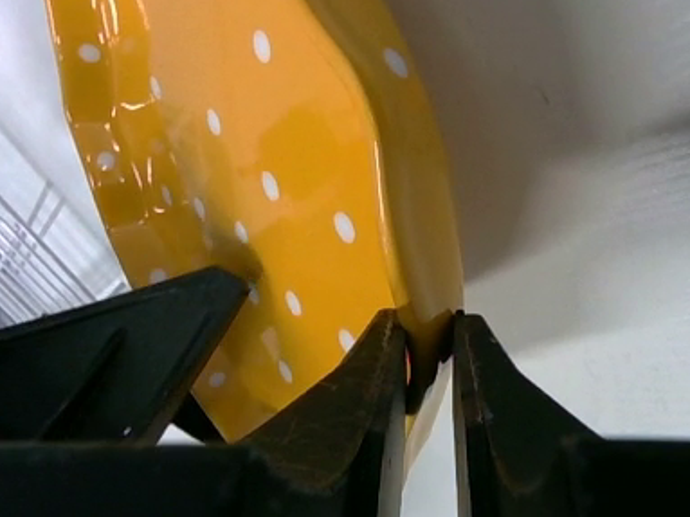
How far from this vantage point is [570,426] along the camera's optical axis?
0.084 m

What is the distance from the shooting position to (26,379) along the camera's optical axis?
212mm

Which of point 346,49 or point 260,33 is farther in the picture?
point 260,33

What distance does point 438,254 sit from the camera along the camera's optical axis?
0.142 meters

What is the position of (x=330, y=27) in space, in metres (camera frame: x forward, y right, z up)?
(0.129, -0.003, 0.042)

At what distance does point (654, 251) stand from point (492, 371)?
83mm

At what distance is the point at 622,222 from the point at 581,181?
0.014 m

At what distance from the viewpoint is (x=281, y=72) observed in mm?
180

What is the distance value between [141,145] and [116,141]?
11 mm

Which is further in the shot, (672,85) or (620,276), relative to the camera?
(620,276)

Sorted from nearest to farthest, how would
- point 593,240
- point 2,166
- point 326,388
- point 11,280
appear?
point 326,388 < point 593,240 < point 2,166 < point 11,280

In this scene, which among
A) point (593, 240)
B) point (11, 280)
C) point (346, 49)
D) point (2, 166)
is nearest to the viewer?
point (346, 49)

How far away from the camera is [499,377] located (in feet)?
0.332

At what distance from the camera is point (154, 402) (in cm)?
20.5

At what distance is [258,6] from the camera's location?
0.569ft

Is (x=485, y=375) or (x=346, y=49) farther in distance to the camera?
(x=346, y=49)

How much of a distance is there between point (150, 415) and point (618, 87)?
0.490ft

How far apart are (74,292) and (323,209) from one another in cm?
39.1

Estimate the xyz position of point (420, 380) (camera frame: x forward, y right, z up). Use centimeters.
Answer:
(13.9, 1.5, -2.4)

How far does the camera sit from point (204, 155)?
0.232 m

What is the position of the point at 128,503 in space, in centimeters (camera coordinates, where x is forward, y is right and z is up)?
(3.4, -1.0, -1.1)

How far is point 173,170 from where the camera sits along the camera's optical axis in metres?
0.250

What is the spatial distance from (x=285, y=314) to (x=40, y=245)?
0.344 m
